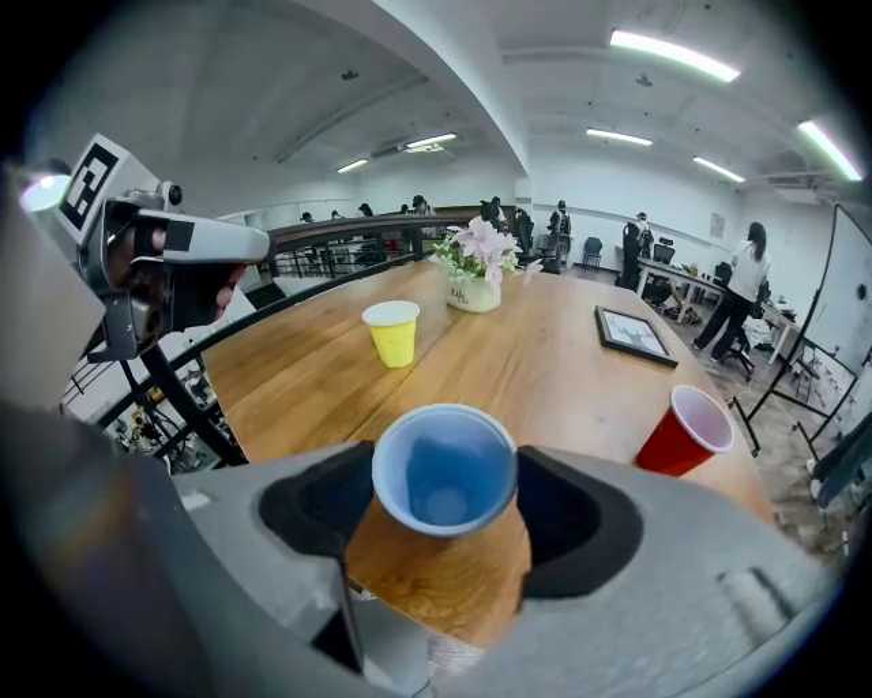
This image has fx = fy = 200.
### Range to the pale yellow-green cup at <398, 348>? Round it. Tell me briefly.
0.27 m, roughly.

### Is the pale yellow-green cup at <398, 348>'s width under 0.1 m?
yes

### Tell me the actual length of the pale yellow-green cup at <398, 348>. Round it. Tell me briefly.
Around 0.10 m long.

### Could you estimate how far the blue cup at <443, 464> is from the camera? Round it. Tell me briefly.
It's roughly 0.11 m from the lens.

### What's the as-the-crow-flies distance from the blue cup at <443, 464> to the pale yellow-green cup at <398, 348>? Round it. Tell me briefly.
0.18 m or so.

